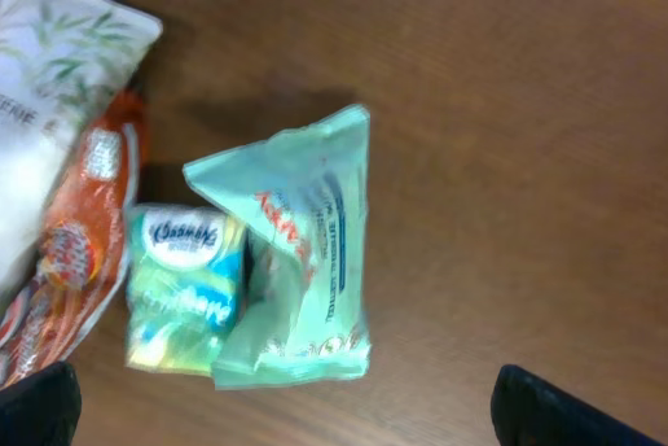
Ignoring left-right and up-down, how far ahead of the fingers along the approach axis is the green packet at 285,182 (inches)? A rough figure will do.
Close to 4 inches.
